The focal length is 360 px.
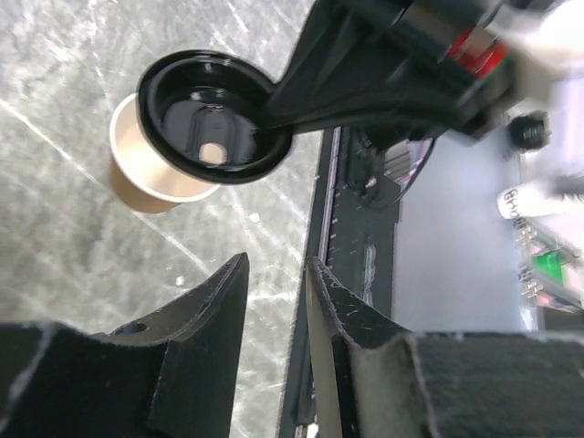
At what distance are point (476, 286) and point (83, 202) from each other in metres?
0.611

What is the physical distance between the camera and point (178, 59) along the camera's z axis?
0.200 metres

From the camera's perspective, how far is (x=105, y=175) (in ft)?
1.036

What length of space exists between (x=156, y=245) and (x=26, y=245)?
0.097 m

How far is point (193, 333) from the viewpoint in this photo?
0.230 ft

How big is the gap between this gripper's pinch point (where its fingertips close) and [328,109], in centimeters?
9.3

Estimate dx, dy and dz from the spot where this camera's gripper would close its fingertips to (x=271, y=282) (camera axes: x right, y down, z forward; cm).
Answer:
(-1.5, 4.9, 23.9)

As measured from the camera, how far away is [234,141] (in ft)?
0.681

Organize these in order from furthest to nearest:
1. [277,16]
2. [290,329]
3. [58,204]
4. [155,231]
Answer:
1. [277,16]
2. [290,329]
3. [155,231]
4. [58,204]

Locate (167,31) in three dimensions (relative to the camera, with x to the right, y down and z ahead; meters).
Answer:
(-0.134, -0.207, 0.385)

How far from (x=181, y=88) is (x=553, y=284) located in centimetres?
88.9

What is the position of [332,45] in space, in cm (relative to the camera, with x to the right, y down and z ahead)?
(2.1, -9.0, 18.1)

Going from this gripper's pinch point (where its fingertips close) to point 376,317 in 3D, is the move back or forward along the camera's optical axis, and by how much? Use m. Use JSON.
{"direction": "back", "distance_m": 0.064}

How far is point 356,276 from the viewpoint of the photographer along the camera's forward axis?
45.8 cm

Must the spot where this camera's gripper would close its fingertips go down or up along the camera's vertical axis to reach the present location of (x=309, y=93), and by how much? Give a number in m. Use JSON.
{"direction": "up", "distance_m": 0.087}

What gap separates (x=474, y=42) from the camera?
136mm

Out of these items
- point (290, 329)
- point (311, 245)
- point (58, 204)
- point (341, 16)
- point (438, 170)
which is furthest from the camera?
point (438, 170)

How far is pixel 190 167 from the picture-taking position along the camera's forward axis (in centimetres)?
18.0

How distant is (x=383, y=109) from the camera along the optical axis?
189mm

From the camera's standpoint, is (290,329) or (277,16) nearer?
(290,329)

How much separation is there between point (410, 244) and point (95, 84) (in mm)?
448

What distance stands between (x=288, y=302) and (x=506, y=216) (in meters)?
0.583

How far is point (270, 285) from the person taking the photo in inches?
15.22

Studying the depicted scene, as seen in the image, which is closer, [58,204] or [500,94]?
[500,94]

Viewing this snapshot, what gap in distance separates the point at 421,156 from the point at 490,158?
278mm

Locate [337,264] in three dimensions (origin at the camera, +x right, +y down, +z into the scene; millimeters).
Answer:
(58, 53, 447)

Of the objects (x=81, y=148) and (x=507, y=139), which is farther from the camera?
(x=507, y=139)
